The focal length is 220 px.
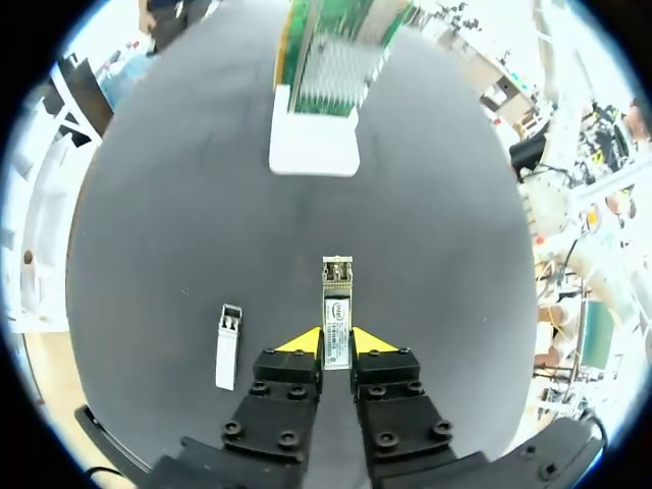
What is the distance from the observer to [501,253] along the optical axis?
0.233 metres

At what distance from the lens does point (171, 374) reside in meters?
0.112

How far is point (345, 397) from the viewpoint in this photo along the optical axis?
0.147 m

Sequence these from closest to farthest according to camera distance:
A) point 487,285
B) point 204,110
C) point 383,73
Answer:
point 204,110, point 487,285, point 383,73

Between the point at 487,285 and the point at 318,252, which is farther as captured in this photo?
the point at 487,285

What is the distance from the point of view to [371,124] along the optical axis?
0.209 m

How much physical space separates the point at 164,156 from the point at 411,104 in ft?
1.026

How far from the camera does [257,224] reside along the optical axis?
0.157m

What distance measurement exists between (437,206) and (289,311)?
0.592 ft

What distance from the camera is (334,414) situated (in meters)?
0.141

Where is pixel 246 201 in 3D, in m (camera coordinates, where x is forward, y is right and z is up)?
(0.158, -0.072, 0.038)

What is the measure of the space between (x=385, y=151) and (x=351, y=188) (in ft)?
0.217

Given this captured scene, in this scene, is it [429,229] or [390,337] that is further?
[429,229]

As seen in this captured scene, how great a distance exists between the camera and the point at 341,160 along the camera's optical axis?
186 millimetres

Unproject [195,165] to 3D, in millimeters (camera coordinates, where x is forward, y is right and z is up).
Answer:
(150, -126, 74)

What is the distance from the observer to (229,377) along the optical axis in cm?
12.3

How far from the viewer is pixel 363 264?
174 mm

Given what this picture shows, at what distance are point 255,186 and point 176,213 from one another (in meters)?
0.072

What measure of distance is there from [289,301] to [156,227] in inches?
5.15

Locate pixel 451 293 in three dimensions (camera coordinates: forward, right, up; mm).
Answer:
(194, 118, -46)

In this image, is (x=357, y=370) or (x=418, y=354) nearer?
(x=357, y=370)

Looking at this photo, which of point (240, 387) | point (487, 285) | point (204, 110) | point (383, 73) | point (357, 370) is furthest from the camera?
point (383, 73)

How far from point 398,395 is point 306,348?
0.045 metres
